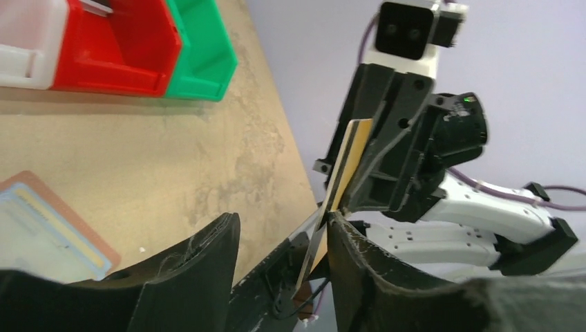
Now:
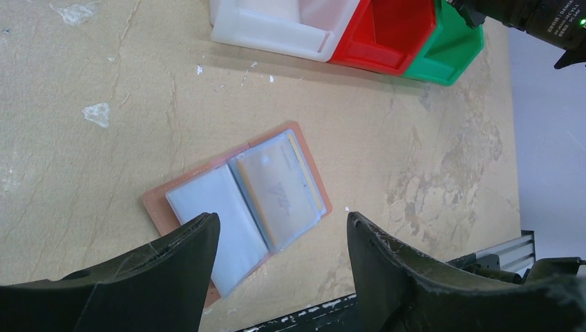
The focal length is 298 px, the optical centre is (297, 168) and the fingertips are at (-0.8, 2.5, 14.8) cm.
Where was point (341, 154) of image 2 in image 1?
[114, 192]
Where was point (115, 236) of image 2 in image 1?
out of view
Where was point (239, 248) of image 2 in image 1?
out of view
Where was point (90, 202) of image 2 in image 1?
out of view
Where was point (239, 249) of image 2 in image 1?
out of view
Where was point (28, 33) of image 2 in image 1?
out of view
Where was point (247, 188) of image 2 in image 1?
out of view
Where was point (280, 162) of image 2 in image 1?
[12, 232]
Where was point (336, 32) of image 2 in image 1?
[46, 51]
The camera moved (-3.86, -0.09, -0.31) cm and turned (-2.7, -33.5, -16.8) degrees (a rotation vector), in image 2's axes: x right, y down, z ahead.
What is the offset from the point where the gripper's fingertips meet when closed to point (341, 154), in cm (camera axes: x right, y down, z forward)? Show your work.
In image 1: (114, 192)
Lens distortion: small
Corrected for the turn = (114, 192) rotated by (2.7, 33.5, 16.8) degrees = (308, 153)
Parallax in x = 308 − 341 = -33 px
Pixels from centre = 308 − 297 = 11 px
Depth = (focal length × move right − pixels from centre × move ahead) ÷ parallax = (298 × (-3.86) − 11 × (-0.31)) ÷ (-33) = (-1150.28 − (-3.41)) ÷ (-33) = -1146.87 ÷ (-33) = 34.8 cm
Right of the camera = (x − centre x) × depth ÷ focal length = (341 − 297) × 34.8 ÷ 298 = 5.1 cm
Down from the camera = (y − centre y) × depth ÷ focal length = (154 − 168) × 34.8 ÷ 298 = -1.6 cm
From the fingertips = (right, down, depth) − fingertips = (5.1, -1.6, 34.8) − (-0.8, 2.5, 14.8) = (5.9, -4.1, 20.0) cm
Between the fingers? no
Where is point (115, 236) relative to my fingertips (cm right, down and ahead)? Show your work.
In image 1: out of view, so can't triangulate
Depth ≈ 20.8 cm
Right of the camera ≈ -12.9 cm
Down from the camera ≈ 4.7 cm
From the fingertips = (right, down, depth) − fingertips = (-12.9, 4.7, 20.8) − (-0.8, 2.5, 14.8) = (-12.1, 2.2, 6.0) cm
Between the fingers? no
